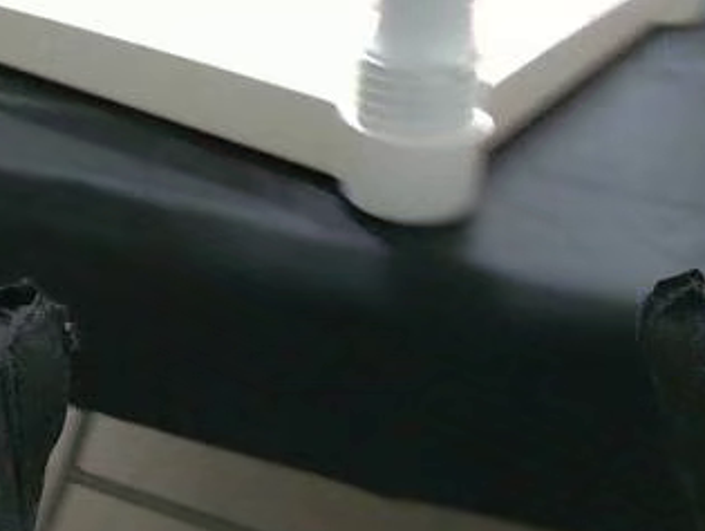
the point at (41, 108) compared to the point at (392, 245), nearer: The point at (392, 245)
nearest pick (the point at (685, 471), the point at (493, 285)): The point at (685, 471)
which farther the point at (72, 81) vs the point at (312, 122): The point at (72, 81)
